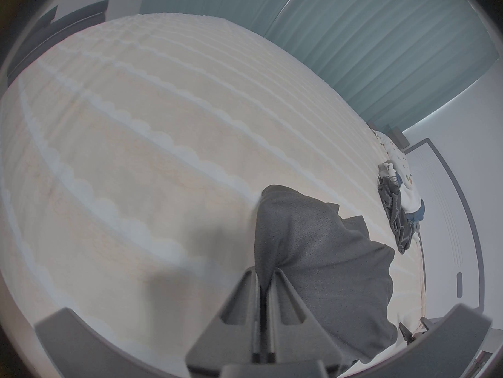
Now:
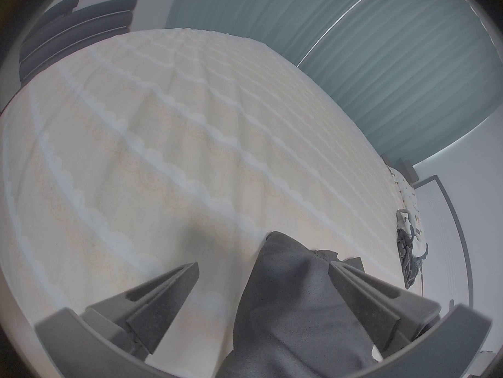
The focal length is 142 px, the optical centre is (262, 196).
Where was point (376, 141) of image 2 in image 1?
[358, 106]
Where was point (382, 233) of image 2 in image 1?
[343, 162]
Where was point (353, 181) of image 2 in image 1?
[283, 95]
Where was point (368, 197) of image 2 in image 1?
[316, 119]
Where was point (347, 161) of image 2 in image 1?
[283, 84]
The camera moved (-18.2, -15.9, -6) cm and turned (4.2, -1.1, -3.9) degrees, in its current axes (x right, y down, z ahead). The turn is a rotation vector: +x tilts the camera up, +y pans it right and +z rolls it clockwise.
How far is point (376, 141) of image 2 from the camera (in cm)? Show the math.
Match in image 1: (358, 106)
Lens distortion: too large to triangulate
Estimated depth ~ 123.0 cm
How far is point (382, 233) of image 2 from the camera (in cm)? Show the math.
Match in image 1: (343, 162)
Lens distortion: too large to triangulate
Estimated depth ~ 35.4 cm
